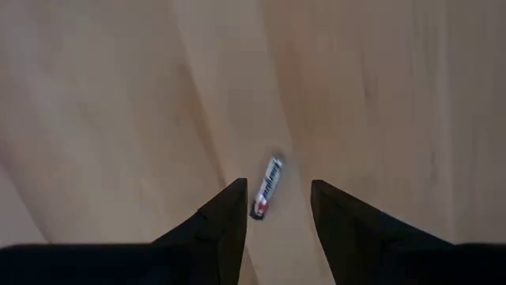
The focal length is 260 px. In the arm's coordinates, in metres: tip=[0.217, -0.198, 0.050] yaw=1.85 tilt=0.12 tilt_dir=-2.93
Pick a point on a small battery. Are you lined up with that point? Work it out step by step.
Small battery: at (273, 173)
Going straight down, the gripper lands at: (269, 153)
Gap right in the picture ≈ 0.002 m
Gap up in the picture ≈ -0.015 m
Picture right, in the arm's axes = (cos(yaw), sin(yaw)) = (cos(1.85), sin(1.85)) = (-0.276, 0.961)
Picture up, in the arm's axes = (-sin(yaw), cos(yaw)) = (-0.961, -0.276)
Move = gap right · picture right + gap up · picture up = 0.002 · (-0.276, 0.961) + (-0.015) · (-0.961, -0.276) = (0.014, 0.006) m
Goal = tip + move = (0.217, -0.198) + (0.014, 0.006) = (0.231, -0.192) m
Length of the move = √(0.014² + 0.006²) = 0.015 m
Lined up (within 0.02 m)? 0.015 < 0.02, so yes
